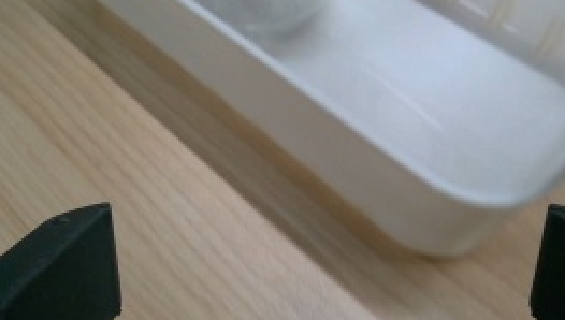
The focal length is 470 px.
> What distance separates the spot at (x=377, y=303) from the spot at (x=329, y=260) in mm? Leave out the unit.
21
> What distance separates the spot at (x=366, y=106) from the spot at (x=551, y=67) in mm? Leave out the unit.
88
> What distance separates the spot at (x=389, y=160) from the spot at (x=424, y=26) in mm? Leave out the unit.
128
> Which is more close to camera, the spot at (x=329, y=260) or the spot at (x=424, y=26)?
spot at (x=329, y=260)
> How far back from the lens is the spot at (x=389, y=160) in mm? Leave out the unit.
122
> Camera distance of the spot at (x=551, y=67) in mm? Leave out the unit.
211
